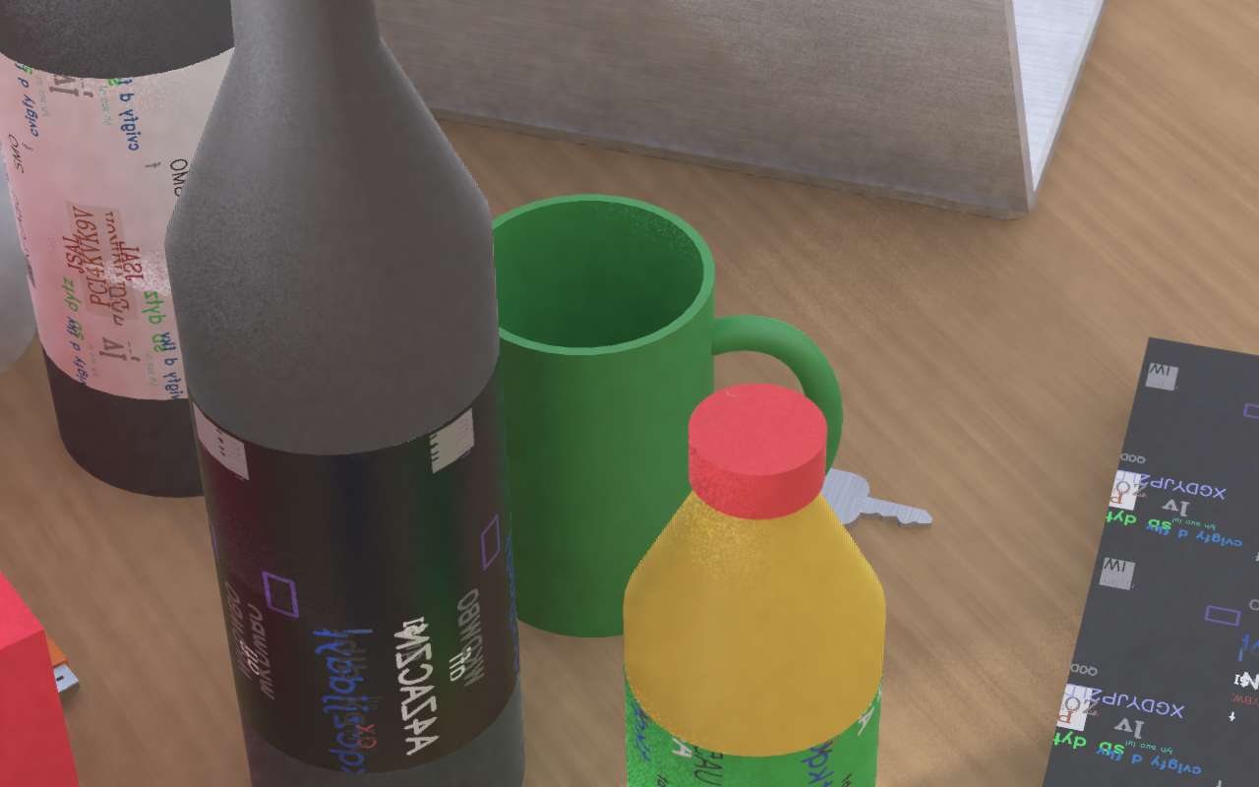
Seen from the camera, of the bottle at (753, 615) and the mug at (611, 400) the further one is the mug.
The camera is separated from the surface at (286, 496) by 63.6 centimeters.
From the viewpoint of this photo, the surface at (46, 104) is 74.6 centimeters away.
